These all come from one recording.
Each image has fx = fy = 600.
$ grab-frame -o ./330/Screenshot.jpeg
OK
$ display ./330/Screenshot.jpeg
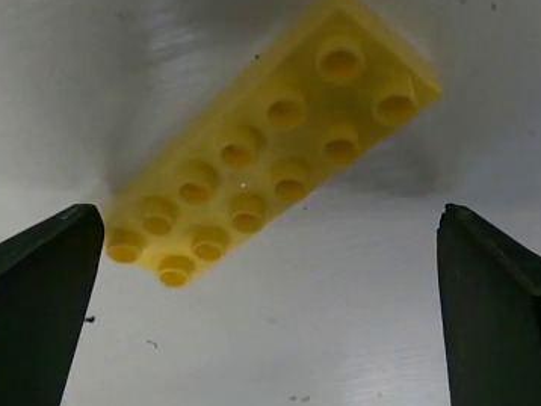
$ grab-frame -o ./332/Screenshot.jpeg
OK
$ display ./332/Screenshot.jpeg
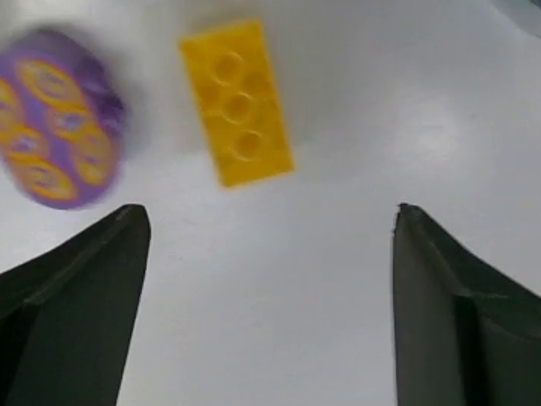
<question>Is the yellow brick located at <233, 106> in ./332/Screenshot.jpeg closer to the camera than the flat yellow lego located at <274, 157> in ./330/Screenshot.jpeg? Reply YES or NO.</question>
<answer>NO</answer>
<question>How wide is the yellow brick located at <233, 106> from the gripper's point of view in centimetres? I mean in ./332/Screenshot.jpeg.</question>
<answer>3.0 cm</answer>
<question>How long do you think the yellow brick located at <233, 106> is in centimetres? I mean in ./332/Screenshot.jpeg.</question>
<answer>6.2 cm</answer>
